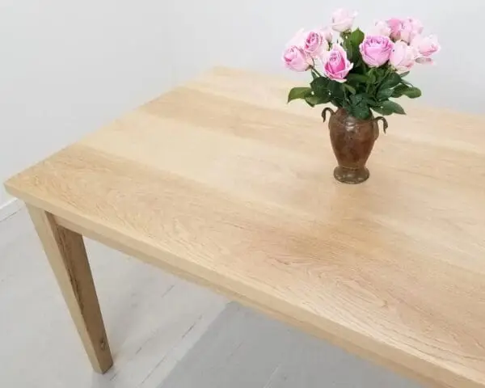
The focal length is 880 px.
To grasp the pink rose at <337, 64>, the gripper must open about seven centimetres.
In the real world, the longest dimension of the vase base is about nine centimetres.
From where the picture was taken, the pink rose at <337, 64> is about two hundred centimetres away.
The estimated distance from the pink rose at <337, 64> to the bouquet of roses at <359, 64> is eleven centimetres.
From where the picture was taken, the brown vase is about two hundred twenty centimetres away.
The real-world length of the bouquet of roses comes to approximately thirty-six centimetres.
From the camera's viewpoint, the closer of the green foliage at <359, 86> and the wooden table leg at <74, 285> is the green foliage.
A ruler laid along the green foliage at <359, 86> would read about thirty centimetres.
